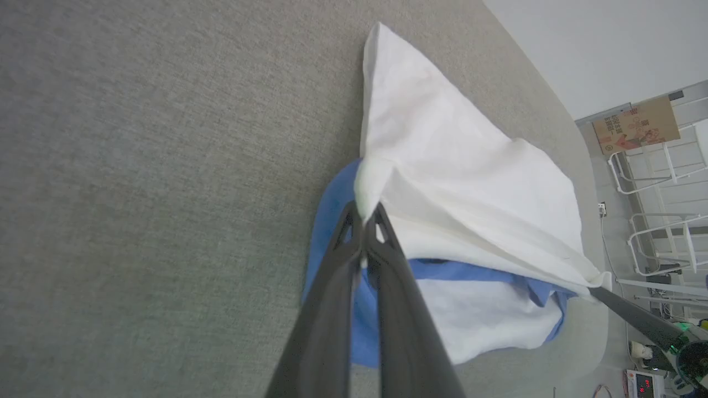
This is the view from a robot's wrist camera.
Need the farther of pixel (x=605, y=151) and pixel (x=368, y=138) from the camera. pixel (x=605, y=151)
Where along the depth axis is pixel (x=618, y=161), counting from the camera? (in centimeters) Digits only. 225.5
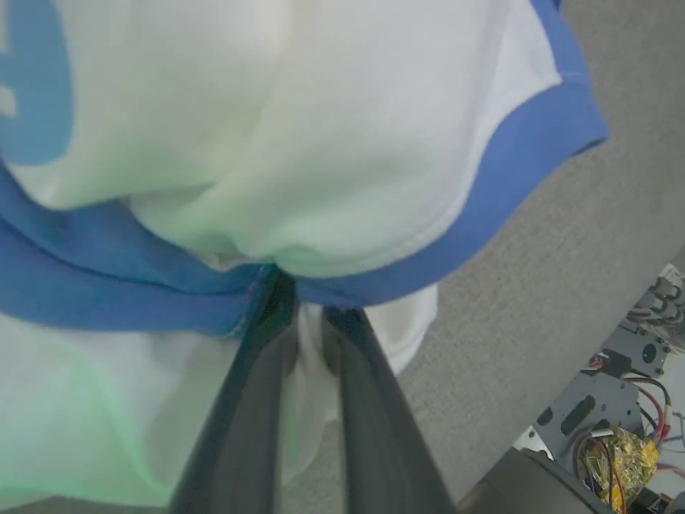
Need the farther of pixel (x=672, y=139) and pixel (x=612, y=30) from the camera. pixel (x=672, y=139)
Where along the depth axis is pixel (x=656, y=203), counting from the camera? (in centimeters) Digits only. 18.0
